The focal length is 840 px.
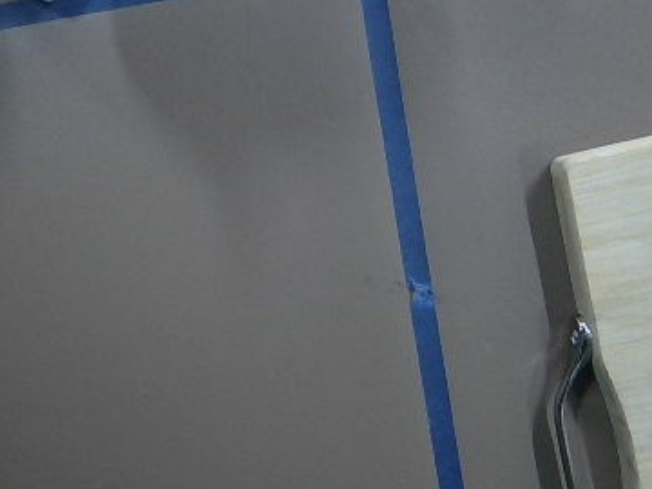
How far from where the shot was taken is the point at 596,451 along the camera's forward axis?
1.118 feet

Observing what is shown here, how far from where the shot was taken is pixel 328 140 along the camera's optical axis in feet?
1.070

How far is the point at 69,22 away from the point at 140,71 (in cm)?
3.3

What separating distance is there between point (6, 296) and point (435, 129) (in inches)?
7.10

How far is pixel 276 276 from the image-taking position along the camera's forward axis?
1.084 ft

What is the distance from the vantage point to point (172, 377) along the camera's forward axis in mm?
332

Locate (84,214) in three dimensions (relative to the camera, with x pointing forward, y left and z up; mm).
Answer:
(325, 95, 12)

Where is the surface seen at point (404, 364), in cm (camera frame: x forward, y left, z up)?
(33.6, -3.1, -4.8)

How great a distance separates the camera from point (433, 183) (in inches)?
12.97

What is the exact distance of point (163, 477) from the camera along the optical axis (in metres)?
0.336

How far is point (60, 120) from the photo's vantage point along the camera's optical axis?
1.056 feet

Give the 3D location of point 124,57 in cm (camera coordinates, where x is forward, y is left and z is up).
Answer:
(32.0, 7.8, 7.2)

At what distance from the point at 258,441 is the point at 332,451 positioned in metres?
0.030

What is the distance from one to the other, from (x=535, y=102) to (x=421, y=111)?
4.4cm

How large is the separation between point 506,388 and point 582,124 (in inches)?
4.22

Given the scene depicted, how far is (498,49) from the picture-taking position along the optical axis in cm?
32.5

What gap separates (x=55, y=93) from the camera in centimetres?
32.1

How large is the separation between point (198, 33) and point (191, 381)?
13.6cm
